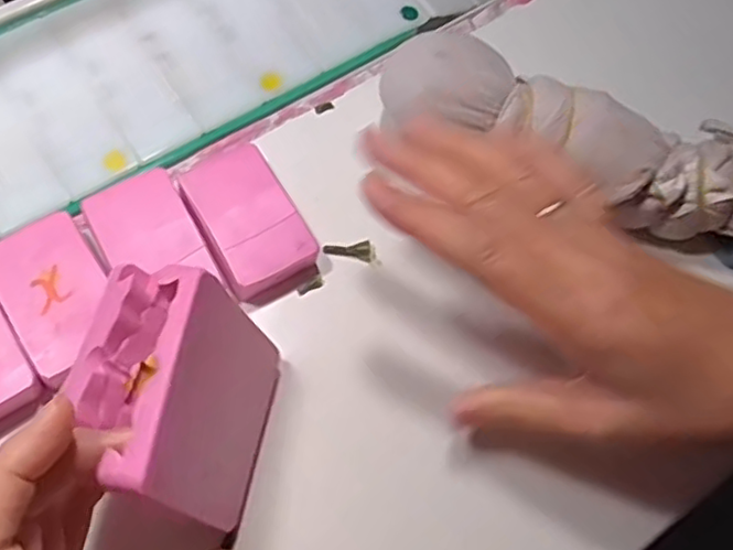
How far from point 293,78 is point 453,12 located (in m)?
0.115

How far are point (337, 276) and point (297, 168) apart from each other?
0.208ft

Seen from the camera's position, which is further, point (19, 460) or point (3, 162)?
point (3, 162)

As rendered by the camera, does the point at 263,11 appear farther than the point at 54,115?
Yes

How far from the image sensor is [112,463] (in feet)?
0.694

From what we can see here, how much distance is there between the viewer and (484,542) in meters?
0.314

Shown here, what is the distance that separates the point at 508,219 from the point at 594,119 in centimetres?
10.0

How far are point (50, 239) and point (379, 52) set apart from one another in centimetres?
21.1

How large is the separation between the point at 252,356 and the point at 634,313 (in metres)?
0.143

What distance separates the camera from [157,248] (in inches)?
12.23

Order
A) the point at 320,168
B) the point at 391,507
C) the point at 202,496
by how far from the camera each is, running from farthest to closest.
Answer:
the point at 320,168, the point at 391,507, the point at 202,496

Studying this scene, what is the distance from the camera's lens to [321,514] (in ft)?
0.999

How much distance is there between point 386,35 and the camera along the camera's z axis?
397 millimetres

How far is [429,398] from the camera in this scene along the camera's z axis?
32.8cm

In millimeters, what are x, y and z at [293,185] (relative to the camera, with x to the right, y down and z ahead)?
(-39, -47, 361)

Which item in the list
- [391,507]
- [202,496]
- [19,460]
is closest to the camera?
[19,460]

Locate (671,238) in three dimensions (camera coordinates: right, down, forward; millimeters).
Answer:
(146, -20, 374)

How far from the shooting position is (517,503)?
32.1 centimetres

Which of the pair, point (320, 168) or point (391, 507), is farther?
point (320, 168)

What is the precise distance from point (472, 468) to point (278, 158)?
175mm

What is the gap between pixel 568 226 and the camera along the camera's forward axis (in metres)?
0.279

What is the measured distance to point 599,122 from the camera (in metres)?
0.338

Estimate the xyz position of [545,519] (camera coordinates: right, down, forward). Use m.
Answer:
(0.072, 0.101, 0.321)
